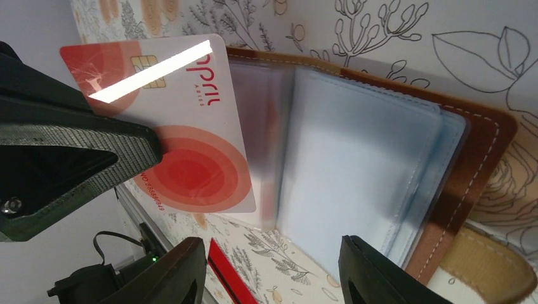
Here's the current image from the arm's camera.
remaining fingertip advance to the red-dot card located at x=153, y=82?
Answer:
1.8 centimeters ahead.
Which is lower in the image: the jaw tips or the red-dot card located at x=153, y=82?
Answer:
In the image, the jaw tips appear lower than the red-dot card located at x=153, y=82.
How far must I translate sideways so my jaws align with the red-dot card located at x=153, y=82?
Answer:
Maybe 4.1 centimeters to the left.
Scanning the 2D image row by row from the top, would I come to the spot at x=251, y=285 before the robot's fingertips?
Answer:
No.
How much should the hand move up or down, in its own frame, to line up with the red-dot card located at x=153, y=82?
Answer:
It's 5.5 centimeters up in the gripper's frame.
